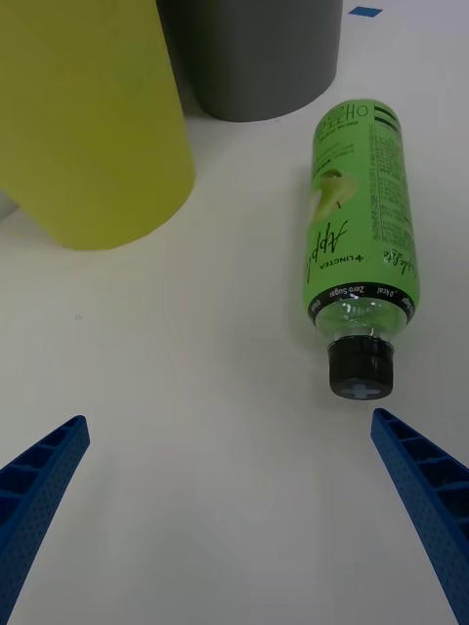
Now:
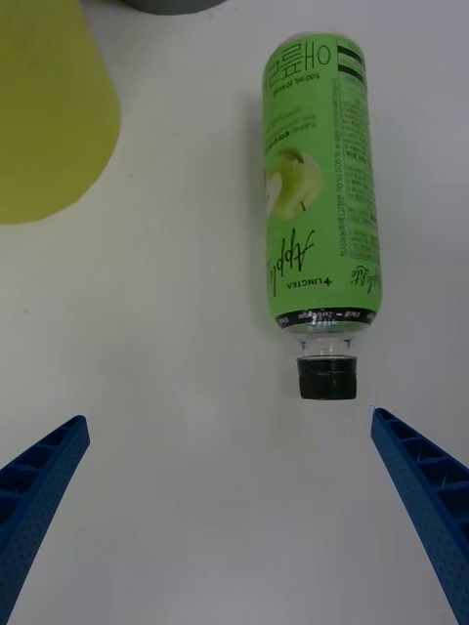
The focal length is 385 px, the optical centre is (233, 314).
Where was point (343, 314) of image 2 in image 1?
[375, 290]
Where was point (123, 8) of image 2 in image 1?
[211, 120]
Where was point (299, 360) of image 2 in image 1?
[330, 347]
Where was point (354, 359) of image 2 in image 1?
[390, 348]
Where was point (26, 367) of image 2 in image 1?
[64, 364]
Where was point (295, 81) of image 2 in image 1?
[337, 128]
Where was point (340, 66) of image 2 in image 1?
[376, 118]
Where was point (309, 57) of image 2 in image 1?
[350, 112]
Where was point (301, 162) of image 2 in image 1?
[339, 176]
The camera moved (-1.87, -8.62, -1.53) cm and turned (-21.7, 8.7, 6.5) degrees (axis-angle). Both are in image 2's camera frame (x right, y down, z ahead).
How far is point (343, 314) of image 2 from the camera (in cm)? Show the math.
In image 1: (375, 290)
Lens distortion: small
Corrected for the turn = (375, 290) rotated by (21.7, -8.7, -6.5) degrees = (310, 123)
Parallax in y = 123 - 314 = -191 px
Pixels from centre = 123 - 314 = -191 px
Depth = (focal length * move down - pixels from centre * move ahead) / parallax = (385 * (-8.62) - (-191) * (-1.53)) / (-191) = (-3318.7 - 292.23) / (-191) = -3610.93 / (-191) = 18.9 cm
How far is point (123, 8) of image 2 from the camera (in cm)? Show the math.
In image 1: (211, 120)
Lens distortion: small
Corrected for the turn = (211, 120) rotated by (21.7, -8.7, -6.5) degrees = (91, -122)
Parallax in y = -122 - 8 = -130 px
Pixels from centre = -122 - 314 = -436 px
Depth = (focal length * move down - pixels from centre * move ahead) / parallax = (385 * (-8.62) - (-436) * (-1.53)) / (-130) = (-3318.7 - 667.08) / (-130) = -3985.78 / (-130) = 30.7 cm
